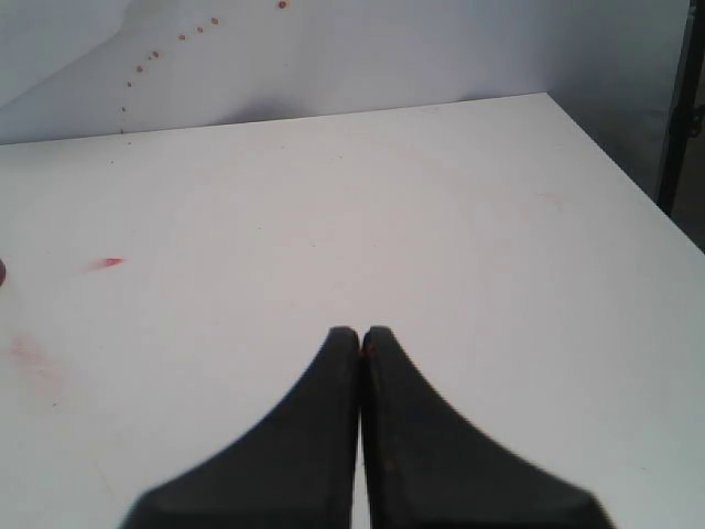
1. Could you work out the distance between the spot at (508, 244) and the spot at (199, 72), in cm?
44.9 cm
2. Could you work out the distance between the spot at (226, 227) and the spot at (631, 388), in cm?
34.9 cm
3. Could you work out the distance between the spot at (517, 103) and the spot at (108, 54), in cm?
50.8 cm
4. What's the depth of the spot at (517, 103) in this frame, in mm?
696 mm
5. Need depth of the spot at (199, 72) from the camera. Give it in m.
0.681 m
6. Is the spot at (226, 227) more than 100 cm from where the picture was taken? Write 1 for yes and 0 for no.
0
